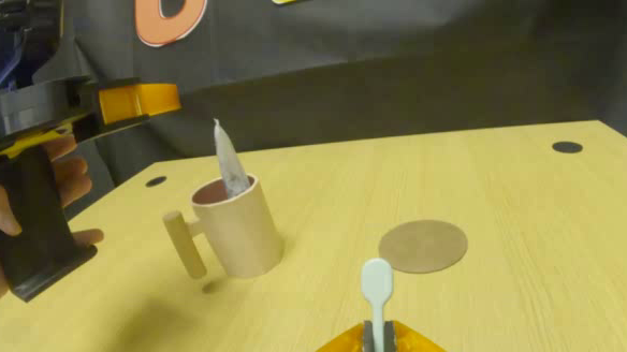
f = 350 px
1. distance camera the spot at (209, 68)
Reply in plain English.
The z-distance from the camera to the spot at (209, 68) is 0.770 meters.
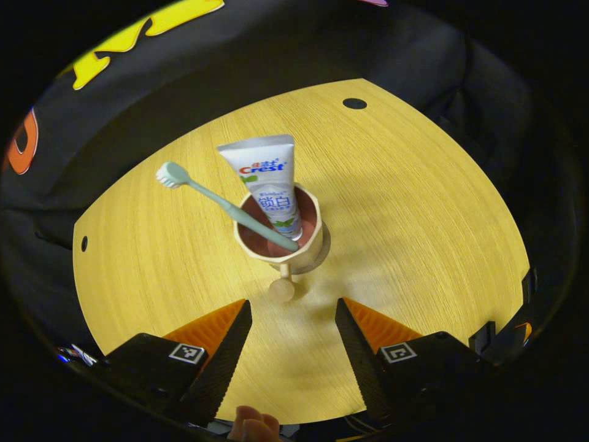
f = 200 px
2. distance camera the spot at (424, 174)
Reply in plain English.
The z-distance from the camera to the spot at (424, 174) is 0.260 meters.
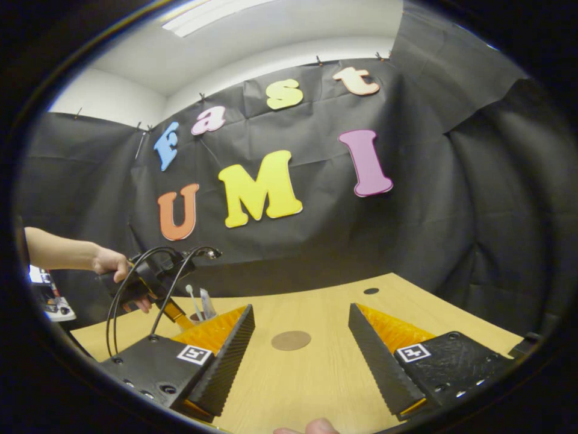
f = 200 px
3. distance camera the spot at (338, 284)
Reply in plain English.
The z-distance from the camera to the spot at (338, 284) is 0.709 meters.
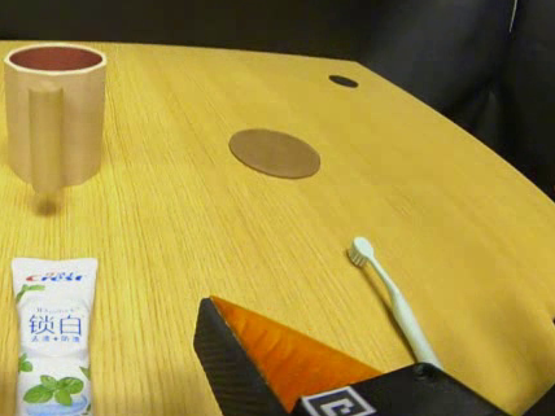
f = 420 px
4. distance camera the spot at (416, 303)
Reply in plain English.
The z-distance from the camera to the spot at (416, 303) is 0.265 meters.
